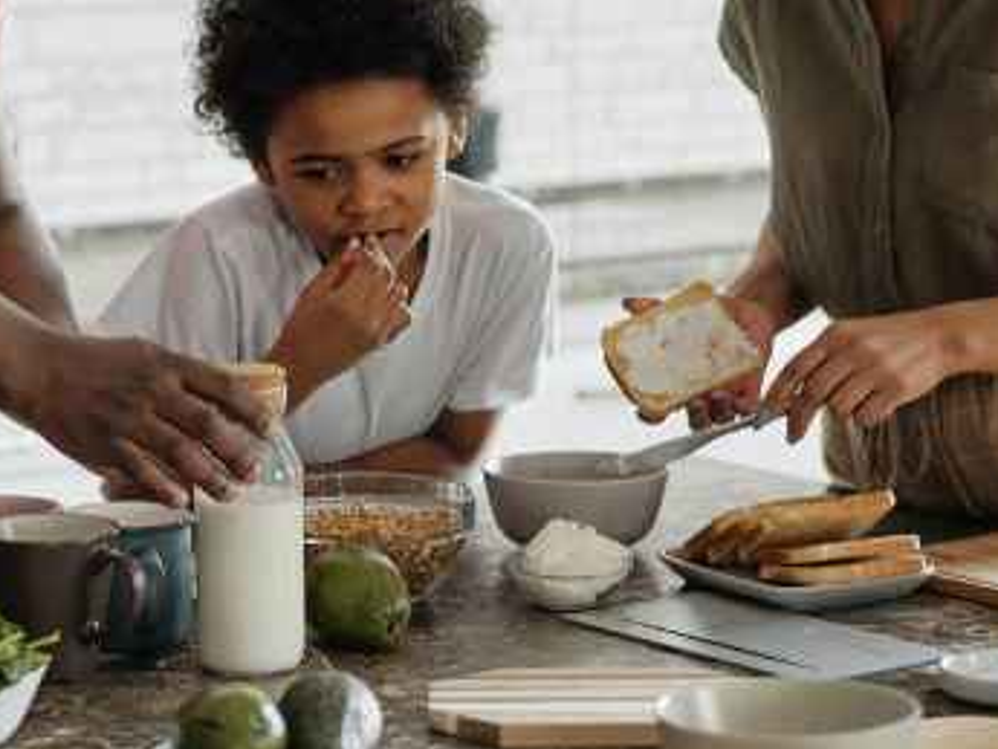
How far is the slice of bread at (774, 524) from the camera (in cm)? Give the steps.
Edge pixels: (680, 552), (893, 498)
Real size ≈ 17.9 cm
Size in pixels = √((893 − 680)² + (552 − 498)²) = 220 px
Focal length ≈ 2990 px
Depth = focal length × real size / size in pixels = 2990 × 17.9 / 220 = 243.3 cm
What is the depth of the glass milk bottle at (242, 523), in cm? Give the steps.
Edge pixels: (246, 364), (252, 679)
Real size ≈ 22.8 cm
Size in pixels = √((252 − 246)² + (679 − 364)²) = 315 px
Depth = focal length × real size / size in pixels = 2990 × 22.8 / 315 = 216.4 cm
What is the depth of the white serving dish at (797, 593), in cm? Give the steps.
Edge pixels: (672, 571), (931, 576)
Real size ≈ 20.4 cm
Size in pixels = √((931 − 672)² + (576 − 571)²) = 259 px
Depth = focal length × real size / size in pixels = 2990 × 20.4 / 259 = 235.5 cm
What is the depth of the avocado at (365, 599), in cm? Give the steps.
Edge pixels: (358, 544), (358, 654)
Real size ≈ 8.2 cm
Size in pixels = 654 − 544 = 110 px
Depth = focal length × real size / size in pixels = 2990 × 8.2 / 110 = 222.9 cm
